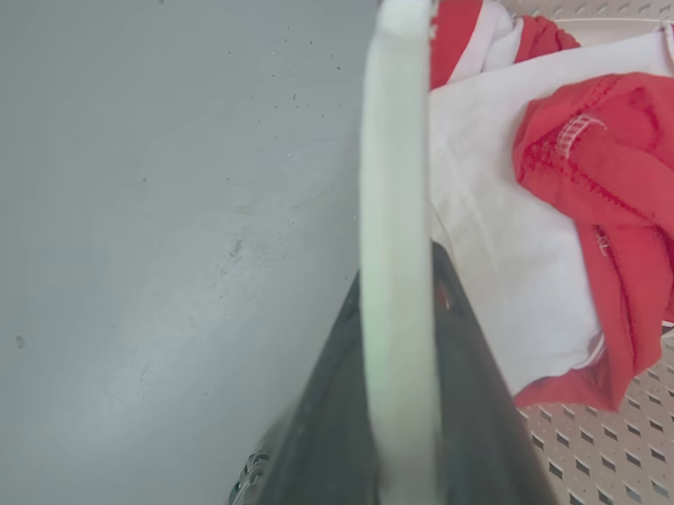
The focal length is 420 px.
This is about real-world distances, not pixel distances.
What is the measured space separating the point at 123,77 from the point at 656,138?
0.500 m

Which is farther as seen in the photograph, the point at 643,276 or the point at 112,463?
the point at 112,463

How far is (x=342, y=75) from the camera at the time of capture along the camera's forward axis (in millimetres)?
443

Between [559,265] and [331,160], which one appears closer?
[559,265]

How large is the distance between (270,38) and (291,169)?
0.145m

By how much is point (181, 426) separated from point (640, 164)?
50.4 cm

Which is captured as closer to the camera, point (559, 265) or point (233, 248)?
point (559, 265)

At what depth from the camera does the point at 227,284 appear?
0.474 m

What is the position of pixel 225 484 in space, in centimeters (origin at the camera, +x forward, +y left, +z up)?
(50.2, 12.1, -25.7)

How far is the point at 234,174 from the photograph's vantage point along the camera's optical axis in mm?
465

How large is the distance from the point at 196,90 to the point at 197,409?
1.125 ft

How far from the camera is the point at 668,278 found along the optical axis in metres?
0.164

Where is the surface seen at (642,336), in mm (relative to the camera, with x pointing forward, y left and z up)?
(172, -140, -40)

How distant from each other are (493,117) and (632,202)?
70 mm

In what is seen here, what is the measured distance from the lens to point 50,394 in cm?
49.8

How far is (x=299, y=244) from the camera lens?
1.534 ft

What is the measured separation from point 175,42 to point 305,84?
142 millimetres

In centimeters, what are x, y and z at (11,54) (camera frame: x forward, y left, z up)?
(47.9, 33.9, 20.9)

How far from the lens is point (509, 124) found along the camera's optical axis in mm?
178

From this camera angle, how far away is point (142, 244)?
0.474 m

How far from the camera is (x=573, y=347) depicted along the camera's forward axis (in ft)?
0.604
